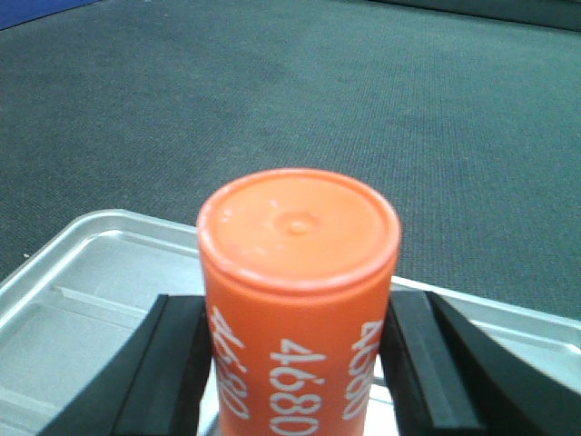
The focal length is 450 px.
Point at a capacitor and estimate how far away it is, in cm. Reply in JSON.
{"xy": [296, 272], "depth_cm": 8.2}
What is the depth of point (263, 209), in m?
0.097
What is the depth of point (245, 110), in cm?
33.4
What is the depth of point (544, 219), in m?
0.255
